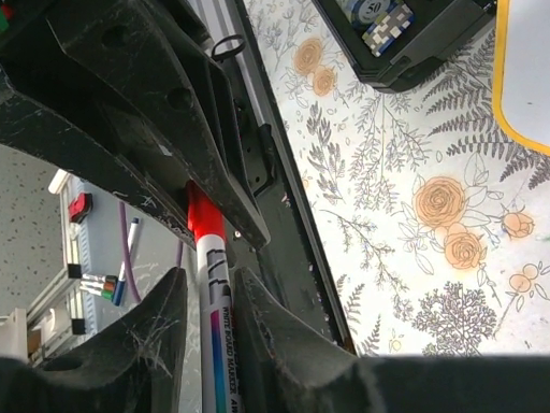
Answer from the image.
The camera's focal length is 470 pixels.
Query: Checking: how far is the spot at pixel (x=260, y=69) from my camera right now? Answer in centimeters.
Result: 55.2 centimeters or so.
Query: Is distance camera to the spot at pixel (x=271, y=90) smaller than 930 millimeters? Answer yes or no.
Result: Yes.
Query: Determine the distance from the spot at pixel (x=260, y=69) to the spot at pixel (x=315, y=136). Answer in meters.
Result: Close to 0.133 meters.
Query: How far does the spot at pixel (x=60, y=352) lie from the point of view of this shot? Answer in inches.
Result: About 32.3 inches from the camera.
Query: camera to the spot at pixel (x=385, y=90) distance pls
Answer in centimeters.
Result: It's 39.0 centimeters away.
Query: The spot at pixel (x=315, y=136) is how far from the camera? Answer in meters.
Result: The camera is 0.473 meters from the spot at pixel (x=315, y=136).
